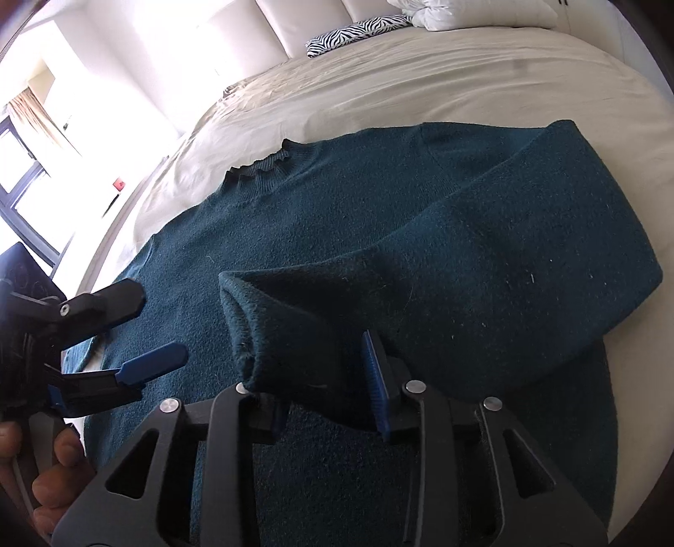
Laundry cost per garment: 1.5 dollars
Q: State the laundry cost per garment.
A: The laundry cost per garment is 1.5 dollars.
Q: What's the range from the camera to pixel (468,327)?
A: 10.9 cm
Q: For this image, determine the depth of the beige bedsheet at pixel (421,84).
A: 28.6 cm
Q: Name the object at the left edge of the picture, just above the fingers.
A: It is a black gripper with a blue-tipped jaw.
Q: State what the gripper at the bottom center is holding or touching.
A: Part of a dark teal sweater
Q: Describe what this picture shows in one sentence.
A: A dark teal sweater lies on a bed with a beige sheet while a gripper holds part of it, and another gripper held by a hand is visible at the left.
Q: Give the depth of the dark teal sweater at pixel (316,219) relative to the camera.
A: 18.9 cm
